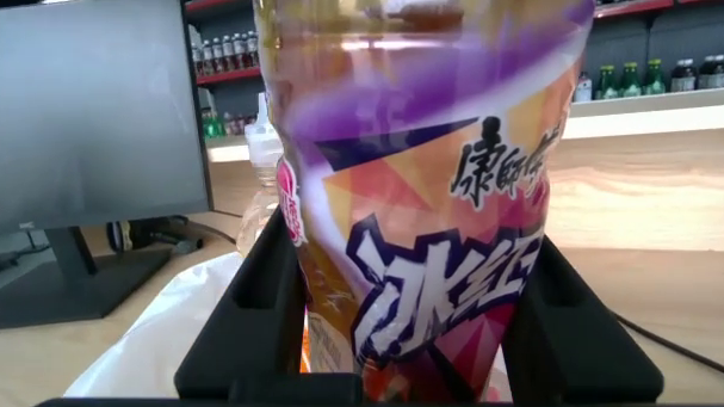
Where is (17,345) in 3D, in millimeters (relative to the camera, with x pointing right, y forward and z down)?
(-419, 476, 173)

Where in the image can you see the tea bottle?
(428, 171)

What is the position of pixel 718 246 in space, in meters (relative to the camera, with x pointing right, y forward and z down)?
(0.376, 0.401, 0.045)

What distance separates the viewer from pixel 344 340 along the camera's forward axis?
0.283 ft

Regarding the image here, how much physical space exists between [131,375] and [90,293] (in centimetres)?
47.3

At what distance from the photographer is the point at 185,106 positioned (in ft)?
1.665

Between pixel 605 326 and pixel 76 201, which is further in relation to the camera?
pixel 76 201

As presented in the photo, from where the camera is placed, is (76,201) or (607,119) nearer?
(607,119)

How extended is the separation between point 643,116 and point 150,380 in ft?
1.228

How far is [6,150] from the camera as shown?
559 millimetres

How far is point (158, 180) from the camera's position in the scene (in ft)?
1.696

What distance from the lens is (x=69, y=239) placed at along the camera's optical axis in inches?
22.28

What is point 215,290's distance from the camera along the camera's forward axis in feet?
0.790

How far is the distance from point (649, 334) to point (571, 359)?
1.079 ft

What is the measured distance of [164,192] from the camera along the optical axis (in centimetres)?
51.6

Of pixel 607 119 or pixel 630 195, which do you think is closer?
pixel 607 119

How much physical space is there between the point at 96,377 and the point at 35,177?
1.720ft

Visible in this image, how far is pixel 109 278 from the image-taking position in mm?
598
